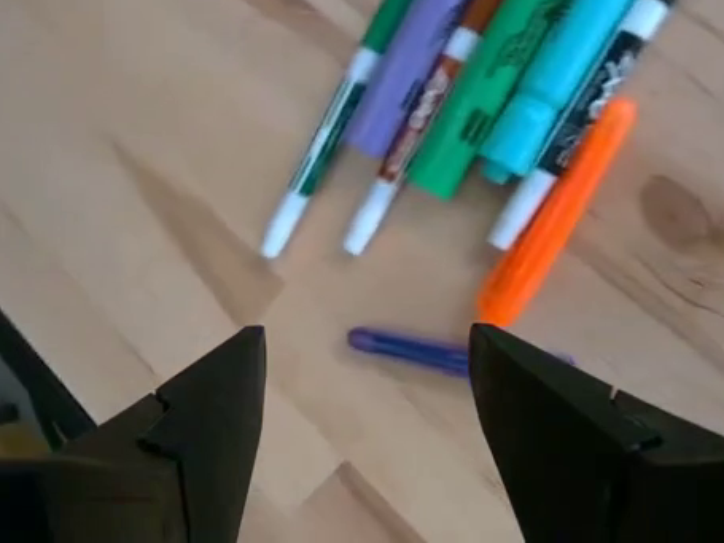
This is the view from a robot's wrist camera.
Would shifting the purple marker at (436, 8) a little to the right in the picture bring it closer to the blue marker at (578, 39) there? yes
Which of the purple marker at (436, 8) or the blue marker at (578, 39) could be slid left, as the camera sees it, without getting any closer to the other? the purple marker
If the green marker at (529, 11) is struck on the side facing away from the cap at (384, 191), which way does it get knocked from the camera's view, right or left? left
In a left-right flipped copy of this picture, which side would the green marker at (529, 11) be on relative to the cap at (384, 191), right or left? left
